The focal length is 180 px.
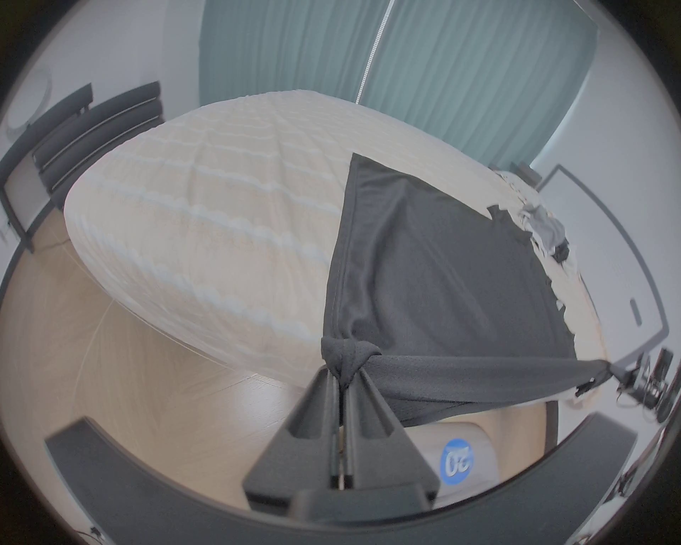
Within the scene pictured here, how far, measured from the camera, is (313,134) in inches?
13.96

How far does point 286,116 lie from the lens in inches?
16.37

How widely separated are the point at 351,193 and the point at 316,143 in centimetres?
18.3

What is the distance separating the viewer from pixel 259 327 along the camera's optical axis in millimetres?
149

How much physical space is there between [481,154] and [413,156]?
1529 millimetres

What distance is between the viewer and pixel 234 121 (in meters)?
0.326

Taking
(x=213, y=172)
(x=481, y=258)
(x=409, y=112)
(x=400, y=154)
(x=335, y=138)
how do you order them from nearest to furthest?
(x=213, y=172) → (x=481, y=258) → (x=335, y=138) → (x=400, y=154) → (x=409, y=112)

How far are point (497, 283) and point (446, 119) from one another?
5.520 feet

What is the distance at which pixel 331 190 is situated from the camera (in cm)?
24.3

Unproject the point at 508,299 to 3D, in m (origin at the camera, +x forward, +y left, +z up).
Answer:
(0.222, -0.262, -0.041)

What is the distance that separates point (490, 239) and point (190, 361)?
0.796m

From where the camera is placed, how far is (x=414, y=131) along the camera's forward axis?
79.8 cm

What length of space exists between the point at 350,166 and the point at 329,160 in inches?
1.55

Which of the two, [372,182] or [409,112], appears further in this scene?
[409,112]

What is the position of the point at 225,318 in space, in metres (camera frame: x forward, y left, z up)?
(0.151, 0.106, -0.042)

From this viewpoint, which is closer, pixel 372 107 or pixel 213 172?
pixel 213 172

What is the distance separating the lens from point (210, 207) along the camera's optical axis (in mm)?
168

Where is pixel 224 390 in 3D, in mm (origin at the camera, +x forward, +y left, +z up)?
(395, 310, -317)

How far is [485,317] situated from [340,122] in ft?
2.097

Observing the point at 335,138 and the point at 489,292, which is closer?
the point at 489,292

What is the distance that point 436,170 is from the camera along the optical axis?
452 millimetres

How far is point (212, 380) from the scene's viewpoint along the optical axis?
39.7 centimetres

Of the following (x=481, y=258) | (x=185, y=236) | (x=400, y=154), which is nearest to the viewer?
(x=185, y=236)
